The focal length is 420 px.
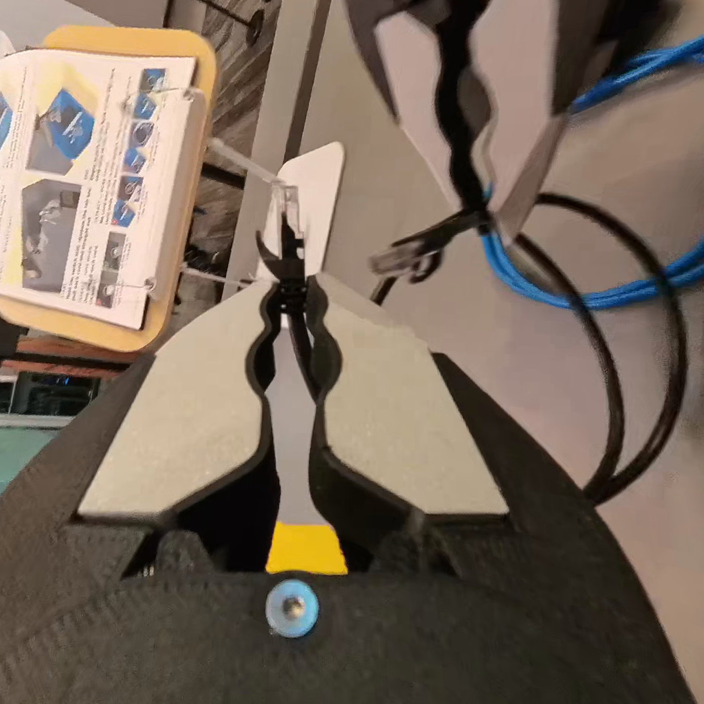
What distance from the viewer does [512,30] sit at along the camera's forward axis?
0.131m

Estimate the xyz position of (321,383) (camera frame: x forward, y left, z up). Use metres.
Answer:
(0.107, 0.009, -0.007)

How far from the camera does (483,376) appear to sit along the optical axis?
12.09 inches

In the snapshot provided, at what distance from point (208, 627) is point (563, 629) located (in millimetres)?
42

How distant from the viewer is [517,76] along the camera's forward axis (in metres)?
0.140

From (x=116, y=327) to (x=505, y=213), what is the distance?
1.300 ft

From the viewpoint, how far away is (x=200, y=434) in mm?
73

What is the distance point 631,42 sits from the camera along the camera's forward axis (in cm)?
25.2

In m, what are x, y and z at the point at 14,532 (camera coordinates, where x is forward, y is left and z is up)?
(0.057, 0.049, -0.026)

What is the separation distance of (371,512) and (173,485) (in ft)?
0.104

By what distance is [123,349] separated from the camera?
1.373 feet

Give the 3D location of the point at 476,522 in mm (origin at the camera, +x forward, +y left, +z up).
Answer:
(68, -17, -24)

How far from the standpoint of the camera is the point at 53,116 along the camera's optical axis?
1.339ft

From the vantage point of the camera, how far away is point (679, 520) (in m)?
0.224

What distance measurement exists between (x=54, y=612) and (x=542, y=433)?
26.7 cm

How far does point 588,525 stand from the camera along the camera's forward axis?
0.069 metres

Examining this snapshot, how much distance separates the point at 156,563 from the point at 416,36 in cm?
17.9

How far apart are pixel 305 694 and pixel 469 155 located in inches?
7.55
